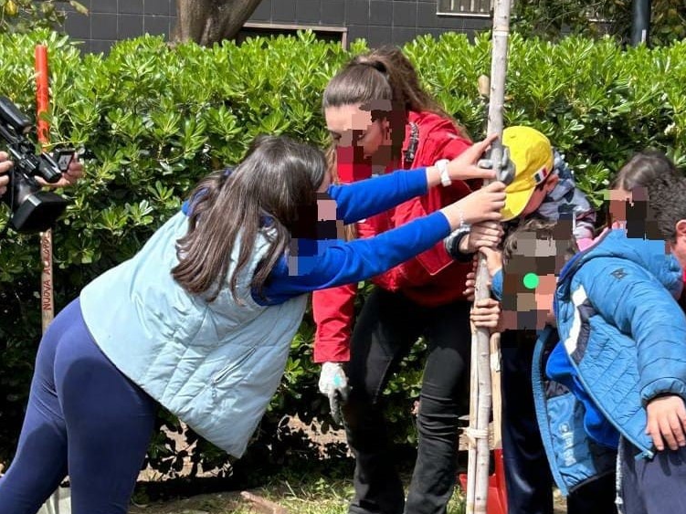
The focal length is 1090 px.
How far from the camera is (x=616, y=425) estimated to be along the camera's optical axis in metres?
3.12

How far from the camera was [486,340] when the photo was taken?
3.49 meters

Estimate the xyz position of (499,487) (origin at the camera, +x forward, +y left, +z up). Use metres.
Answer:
(4.46, -0.64, -0.94)

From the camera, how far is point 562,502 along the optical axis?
202 inches

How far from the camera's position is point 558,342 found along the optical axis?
3528mm

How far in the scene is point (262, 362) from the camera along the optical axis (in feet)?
10.6

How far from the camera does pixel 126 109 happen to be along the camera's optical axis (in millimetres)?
4525

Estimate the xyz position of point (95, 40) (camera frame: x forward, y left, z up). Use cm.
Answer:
(1399, 318, 278)

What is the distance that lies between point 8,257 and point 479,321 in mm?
2070

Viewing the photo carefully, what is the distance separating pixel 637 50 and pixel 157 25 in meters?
9.69

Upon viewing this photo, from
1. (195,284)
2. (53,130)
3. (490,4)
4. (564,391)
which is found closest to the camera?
(195,284)

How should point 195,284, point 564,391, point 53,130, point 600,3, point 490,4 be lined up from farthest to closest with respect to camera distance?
point 490,4 → point 600,3 → point 53,130 → point 564,391 → point 195,284

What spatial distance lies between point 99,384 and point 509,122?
8.19 feet

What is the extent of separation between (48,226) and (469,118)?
7.04 ft

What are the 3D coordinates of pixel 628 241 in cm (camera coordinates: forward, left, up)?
(323, -86, 5)

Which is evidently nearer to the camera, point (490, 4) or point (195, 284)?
point (195, 284)

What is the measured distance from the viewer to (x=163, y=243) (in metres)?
3.20

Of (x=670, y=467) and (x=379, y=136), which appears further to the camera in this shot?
(x=379, y=136)

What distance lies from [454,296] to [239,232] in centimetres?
126

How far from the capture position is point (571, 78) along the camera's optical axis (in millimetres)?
4989

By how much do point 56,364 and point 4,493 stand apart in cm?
55

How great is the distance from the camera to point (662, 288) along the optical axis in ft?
10.2

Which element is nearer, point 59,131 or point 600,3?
point 59,131
